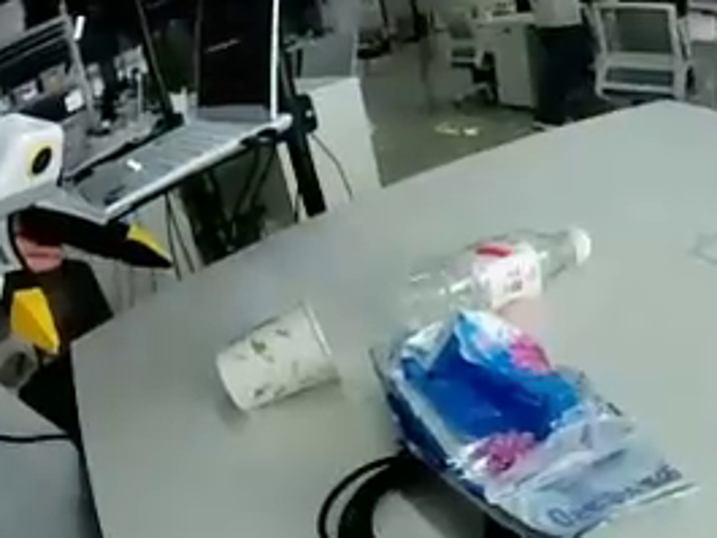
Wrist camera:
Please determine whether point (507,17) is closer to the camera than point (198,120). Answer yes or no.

no

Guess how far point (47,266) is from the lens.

Roughly 42.1 cm from the viewpoint.

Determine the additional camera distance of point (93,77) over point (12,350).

321.4 cm.

